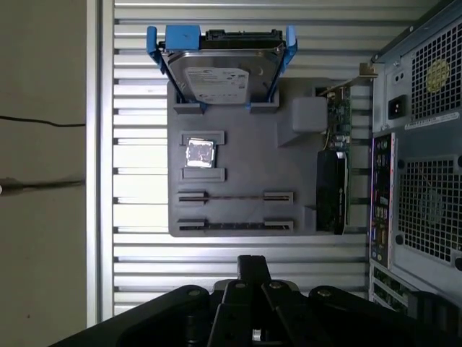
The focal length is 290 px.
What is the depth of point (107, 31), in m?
0.374
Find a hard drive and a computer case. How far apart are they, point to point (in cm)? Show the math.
Hard drive: pixel (220, 76), depth ≈ 26.8 cm
Computer case: pixel (426, 181), depth ≈ 26.6 cm
Offset across the image ≈ 21.8 cm
Depth offset = 26.8 − 26.6 = 0.2 cm
Distance = √(offset across the image² + depth offset²) = √(21.8² + 0.2²) = 21.8 cm
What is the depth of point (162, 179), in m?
0.378
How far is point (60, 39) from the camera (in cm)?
116.4
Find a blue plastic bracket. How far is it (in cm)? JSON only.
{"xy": [174, 37], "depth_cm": 21.7}
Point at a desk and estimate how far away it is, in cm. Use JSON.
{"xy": [238, 249], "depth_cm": 38.0}
